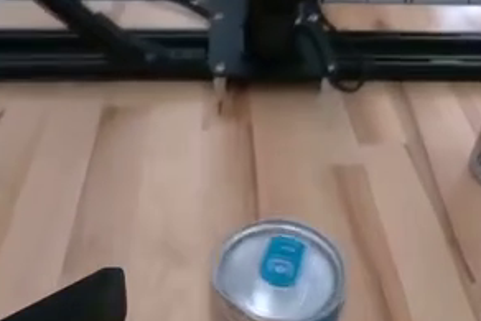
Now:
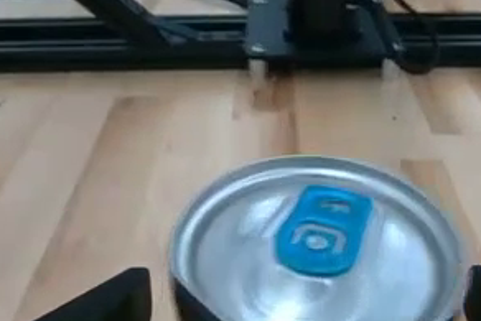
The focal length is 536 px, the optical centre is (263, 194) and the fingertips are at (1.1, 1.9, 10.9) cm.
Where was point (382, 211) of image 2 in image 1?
[311, 250]
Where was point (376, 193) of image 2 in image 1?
[308, 240]
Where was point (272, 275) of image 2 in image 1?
[259, 285]
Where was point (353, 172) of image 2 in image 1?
[298, 227]
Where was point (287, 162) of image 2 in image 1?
[267, 224]
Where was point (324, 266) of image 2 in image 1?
[283, 281]
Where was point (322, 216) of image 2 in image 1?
[282, 254]
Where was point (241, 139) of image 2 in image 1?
[209, 147]
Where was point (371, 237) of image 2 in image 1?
[305, 265]
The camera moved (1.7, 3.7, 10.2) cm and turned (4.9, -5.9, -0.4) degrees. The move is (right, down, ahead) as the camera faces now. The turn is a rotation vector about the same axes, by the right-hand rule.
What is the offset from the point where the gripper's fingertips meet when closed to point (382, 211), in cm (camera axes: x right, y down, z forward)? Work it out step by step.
Match in image 1: (311, 250)
Lens distortion: small
Corrected for the turn = (311, 250) rotated by (-4.9, 5.9, 0.4) degrees = (368, 299)
Shift in y = 299 − 211 = 88 px
Pixels from centre = 299 − 194 = 105 px
Depth = (focal length × move down − pixels from centre × move ahead) ÷ shift = (536 × 3.7 − 105 × 10.2) ÷ 88 = (1983.2 − 1071) ÷ 88 = 912.2 ÷ 88 = 10.4 cm
Right of the camera = (x − centre x) × depth ÷ focal length = (382 − 263) × 10.4 ÷ 536 = 2.3 cm
Down from the camera = (y − centre y) × depth ÷ focal length = (211 − 194) × 10.4 ÷ 536 = 0.3 cm
Offset = (right, down, depth) − fingertips = (2.3, 0.3, 10.4) − (1.1, 1.9, 10.9) = (1.2, -1.6, -0.5) cm
Between the fingers? maybe
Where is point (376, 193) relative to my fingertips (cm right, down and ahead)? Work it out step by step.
Match in image 1: (308, 240)
Lens distortion: small
Corrected for the turn = (308, 240) rotated by (-4.9, 5.9, 0.4) degrees = (365, 288)
Shift in y = 288 − 193 = 95 px
Pixels from centre = 288 − 194 = 94 px
Depth = (focal length × move down − pixels from centre × move ahead) ÷ shift = (536 × 3.7 − 94 × 10.2) ÷ 95 = (1983.2 − 958.8) ÷ 95 = 1024.4 ÷ 95 = 10.8 cm
Right of the camera = (x − centre x) × depth ÷ focal length = (376 − 263) × 10.8 ÷ 536 = 2.3 cm
Down from the camera = (y − centre y) × depth ÷ focal length = (193 − 194) × 10.8 ÷ 536 = 0.0 cm
Offset = (right, down, depth) − fingertips = (2.3, 0.0, 10.8) − (1.1, 1.9, 10.9) = (1.2, -1.9, -0.1) cm
Between the fingers? no
